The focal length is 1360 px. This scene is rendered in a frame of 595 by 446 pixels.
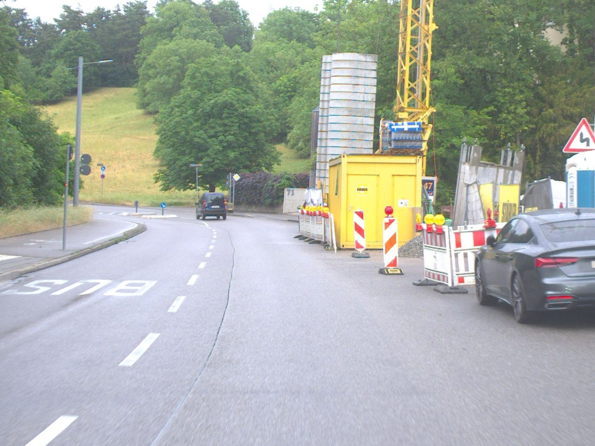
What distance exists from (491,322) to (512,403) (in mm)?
6619

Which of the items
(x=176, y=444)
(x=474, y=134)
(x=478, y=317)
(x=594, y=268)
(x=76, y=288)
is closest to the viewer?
(x=176, y=444)

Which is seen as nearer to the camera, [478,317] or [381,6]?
[478,317]

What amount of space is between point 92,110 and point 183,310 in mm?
58283

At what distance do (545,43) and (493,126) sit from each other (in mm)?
4455

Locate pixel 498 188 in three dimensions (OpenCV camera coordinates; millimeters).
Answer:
(5556, -945, 37465)

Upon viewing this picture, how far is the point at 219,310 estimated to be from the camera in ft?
61.4

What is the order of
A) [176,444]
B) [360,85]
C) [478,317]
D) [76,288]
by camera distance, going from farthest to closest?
[360,85] > [76,288] > [478,317] > [176,444]

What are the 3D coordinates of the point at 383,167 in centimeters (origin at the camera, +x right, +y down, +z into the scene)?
(259, -165, 4093)

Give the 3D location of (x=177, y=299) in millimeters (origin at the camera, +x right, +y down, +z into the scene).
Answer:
(-1775, 1125, 20097)

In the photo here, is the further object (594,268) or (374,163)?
(374,163)

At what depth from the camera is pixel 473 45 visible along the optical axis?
2586 inches

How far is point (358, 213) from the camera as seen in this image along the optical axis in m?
40.9

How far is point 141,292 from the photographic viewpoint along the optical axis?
71.4 ft

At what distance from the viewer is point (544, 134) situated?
55.4 m

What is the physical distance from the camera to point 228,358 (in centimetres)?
1305

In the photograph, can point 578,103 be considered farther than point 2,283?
Yes

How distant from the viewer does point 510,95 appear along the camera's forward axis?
180 feet

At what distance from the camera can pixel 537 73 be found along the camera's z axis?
53951mm

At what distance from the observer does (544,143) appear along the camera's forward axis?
5578cm

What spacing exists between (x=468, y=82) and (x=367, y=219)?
2596cm

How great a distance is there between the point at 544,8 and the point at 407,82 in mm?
6668

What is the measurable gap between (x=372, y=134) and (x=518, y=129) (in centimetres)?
926
